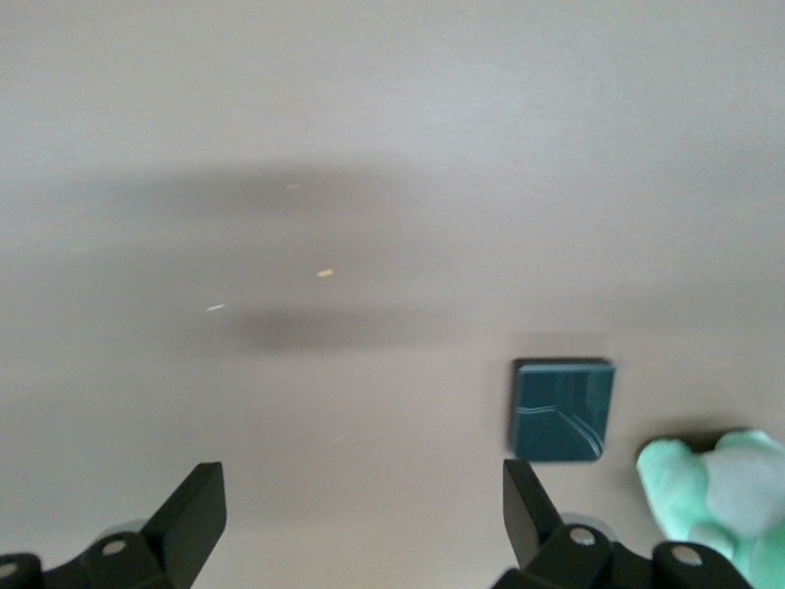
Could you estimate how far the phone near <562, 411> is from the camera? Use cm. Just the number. 35.7
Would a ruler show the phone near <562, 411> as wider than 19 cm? no
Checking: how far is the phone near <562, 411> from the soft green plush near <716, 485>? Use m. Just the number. 0.107
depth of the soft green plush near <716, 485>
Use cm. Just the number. 31.7
